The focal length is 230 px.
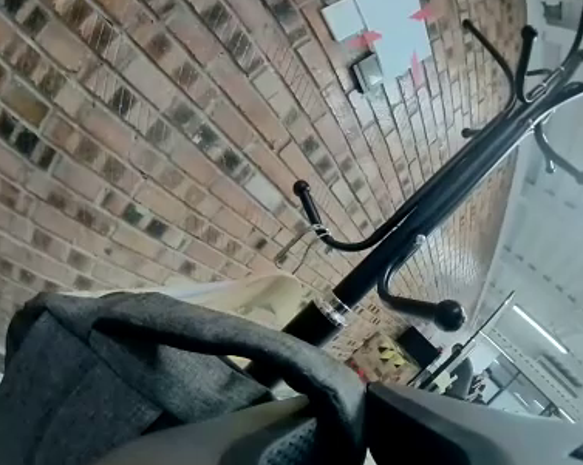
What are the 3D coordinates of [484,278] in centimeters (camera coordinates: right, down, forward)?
(261.0, 56.4, 244.2)

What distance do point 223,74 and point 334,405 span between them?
1.808 feet

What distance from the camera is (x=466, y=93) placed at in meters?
0.677

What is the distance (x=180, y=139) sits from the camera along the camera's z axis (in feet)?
1.562

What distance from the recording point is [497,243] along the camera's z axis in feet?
6.003

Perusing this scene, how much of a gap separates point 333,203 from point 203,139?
40.5 centimetres

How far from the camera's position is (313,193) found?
2.222ft

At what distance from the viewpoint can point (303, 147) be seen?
594mm

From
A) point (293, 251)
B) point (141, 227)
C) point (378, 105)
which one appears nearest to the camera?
point (141, 227)

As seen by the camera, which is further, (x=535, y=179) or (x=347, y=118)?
(x=535, y=179)

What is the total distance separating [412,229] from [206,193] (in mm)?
473

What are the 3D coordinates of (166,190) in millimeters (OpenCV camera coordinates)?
(-276, -96, 516)

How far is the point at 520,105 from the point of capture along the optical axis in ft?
0.675

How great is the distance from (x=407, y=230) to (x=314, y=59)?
1.557 feet

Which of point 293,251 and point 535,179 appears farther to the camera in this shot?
point 535,179

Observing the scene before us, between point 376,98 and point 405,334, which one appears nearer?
point 376,98

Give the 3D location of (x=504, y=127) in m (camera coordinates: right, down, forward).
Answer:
(0.258, -0.150, 0.214)

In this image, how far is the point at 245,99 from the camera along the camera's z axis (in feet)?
1.587

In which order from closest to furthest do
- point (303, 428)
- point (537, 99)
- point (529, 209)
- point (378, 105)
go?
point (303, 428)
point (537, 99)
point (378, 105)
point (529, 209)

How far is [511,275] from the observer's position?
7.618ft

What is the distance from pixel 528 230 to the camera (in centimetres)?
170.8

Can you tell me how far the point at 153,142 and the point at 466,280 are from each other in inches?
103.76

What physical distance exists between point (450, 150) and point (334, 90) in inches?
23.86
